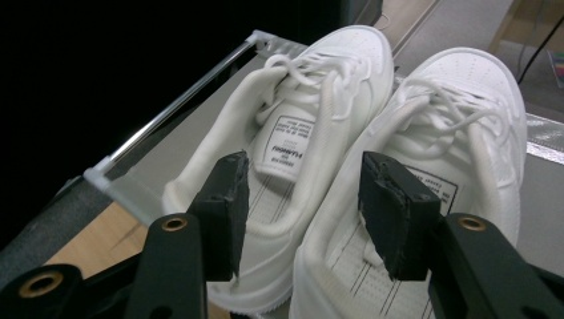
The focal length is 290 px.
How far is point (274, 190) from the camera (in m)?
0.21
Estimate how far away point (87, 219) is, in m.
1.24
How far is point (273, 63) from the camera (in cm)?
19.2
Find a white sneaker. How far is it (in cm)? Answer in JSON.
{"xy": [302, 105], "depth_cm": 21.1}
